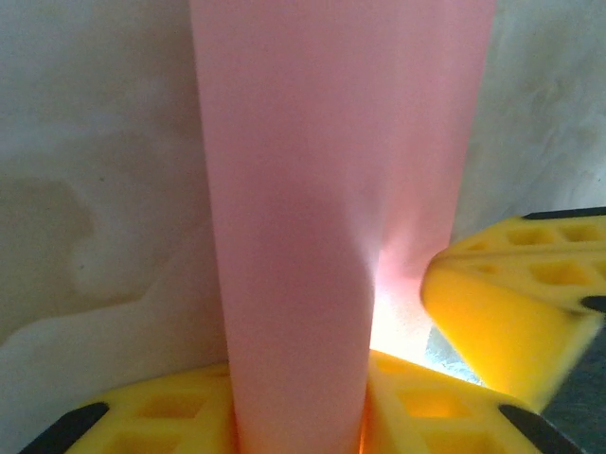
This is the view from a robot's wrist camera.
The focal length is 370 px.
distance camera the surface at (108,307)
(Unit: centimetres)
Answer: about 6.4 cm
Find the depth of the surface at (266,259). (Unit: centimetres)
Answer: about 5.4 cm
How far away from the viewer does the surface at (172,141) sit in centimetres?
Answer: about 6.0 cm
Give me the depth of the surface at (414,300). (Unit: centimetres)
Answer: about 12.2 cm
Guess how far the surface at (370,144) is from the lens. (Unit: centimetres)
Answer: about 5.1 cm
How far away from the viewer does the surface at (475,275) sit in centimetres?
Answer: about 9.3 cm
